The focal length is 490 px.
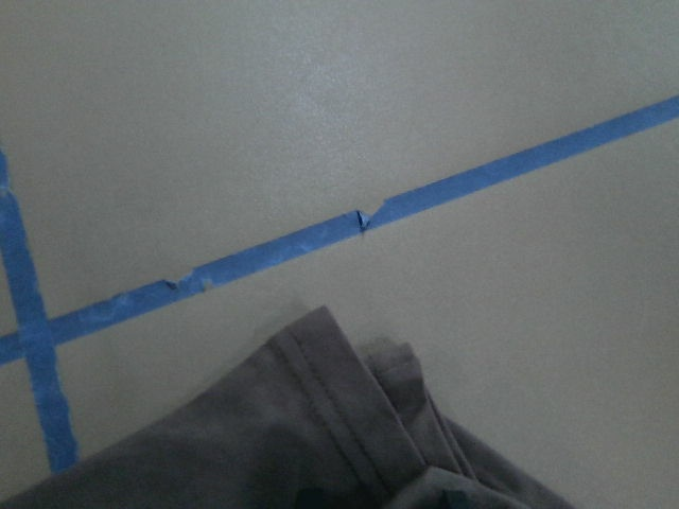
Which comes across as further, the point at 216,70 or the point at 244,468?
the point at 216,70

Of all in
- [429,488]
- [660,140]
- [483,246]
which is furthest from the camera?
[660,140]

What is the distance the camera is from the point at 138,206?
19.3 cm

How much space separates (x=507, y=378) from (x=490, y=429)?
0.020 meters

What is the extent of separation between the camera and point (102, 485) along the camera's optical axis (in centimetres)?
15.6

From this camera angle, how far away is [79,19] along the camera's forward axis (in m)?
0.220

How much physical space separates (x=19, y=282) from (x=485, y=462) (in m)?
0.181

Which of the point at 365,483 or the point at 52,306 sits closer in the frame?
the point at 365,483

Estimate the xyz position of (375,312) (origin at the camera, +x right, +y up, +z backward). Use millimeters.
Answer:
(13, -23, -187)

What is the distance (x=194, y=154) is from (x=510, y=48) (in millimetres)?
155

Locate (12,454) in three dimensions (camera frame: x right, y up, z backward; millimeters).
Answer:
(-109, -67, -162)

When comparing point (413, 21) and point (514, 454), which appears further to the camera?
point (413, 21)

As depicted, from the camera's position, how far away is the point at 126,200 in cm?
19.4

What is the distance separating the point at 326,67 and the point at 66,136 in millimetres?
114

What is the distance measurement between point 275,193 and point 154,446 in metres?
0.102

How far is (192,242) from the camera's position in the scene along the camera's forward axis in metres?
0.190

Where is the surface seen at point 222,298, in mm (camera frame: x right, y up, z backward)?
(-44, -17, -184)

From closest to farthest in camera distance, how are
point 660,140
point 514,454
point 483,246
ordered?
point 514,454, point 483,246, point 660,140

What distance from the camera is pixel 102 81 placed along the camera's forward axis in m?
0.211

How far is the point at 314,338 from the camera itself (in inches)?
6.58

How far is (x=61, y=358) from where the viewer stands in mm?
173

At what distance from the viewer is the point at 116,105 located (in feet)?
0.680

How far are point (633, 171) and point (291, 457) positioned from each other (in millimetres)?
187
